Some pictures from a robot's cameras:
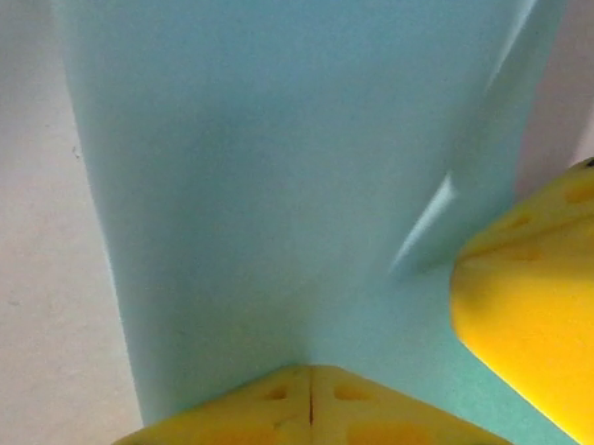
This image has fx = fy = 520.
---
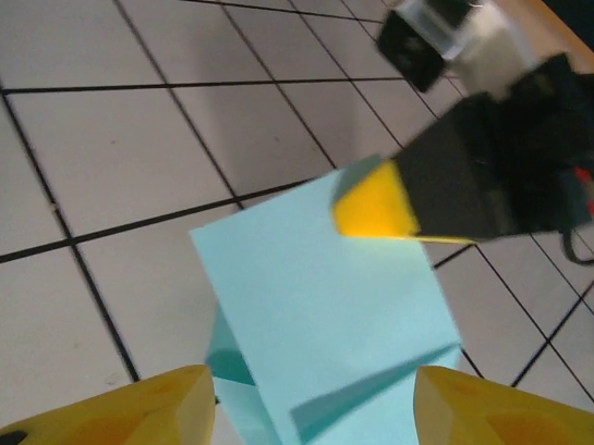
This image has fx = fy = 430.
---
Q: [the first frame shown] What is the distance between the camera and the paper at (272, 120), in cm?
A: 8.4
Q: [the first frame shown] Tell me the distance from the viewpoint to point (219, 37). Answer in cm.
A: 7.8
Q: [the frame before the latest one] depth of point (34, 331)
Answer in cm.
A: 7.0
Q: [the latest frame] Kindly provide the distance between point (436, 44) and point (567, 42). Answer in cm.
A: 52.9
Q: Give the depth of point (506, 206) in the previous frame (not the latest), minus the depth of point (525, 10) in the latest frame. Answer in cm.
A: -50.0
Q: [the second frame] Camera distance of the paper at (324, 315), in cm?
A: 19.2
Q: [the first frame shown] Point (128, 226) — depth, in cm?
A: 7.5
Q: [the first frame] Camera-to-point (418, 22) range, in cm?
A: 10.1
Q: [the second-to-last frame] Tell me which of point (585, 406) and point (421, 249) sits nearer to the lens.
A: point (585, 406)
